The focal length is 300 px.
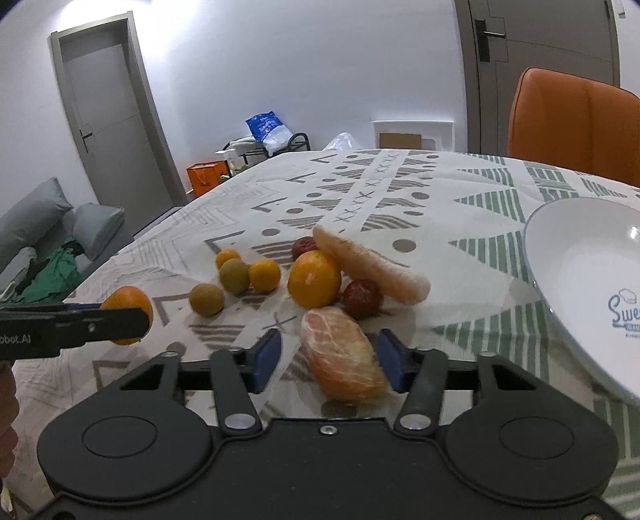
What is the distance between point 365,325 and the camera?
181mm

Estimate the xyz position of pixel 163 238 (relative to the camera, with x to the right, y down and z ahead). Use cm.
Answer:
(-21.2, -3.4, 34.0)

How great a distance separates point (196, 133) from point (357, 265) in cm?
264.2

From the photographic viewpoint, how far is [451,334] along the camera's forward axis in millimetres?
161

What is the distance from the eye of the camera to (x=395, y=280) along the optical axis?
168 millimetres

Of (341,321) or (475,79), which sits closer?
(341,321)

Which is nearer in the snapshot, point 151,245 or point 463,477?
point 463,477

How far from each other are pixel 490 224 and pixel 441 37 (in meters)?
1.46

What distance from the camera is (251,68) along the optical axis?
5.452 ft

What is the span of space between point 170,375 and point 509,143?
0.62m

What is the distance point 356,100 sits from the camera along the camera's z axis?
153.7 cm

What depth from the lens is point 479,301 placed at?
174 millimetres

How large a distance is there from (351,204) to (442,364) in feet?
0.81

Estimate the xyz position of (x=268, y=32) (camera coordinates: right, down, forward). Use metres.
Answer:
(-0.382, -1.472, 1.443)

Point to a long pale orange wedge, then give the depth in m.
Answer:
(372, 266), 0.176 m

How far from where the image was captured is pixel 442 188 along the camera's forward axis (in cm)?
30.5

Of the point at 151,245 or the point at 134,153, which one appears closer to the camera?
the point at 151,245

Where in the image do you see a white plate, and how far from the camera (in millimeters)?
[580, 272], 163 millimeters

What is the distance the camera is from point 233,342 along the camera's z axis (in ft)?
0.62
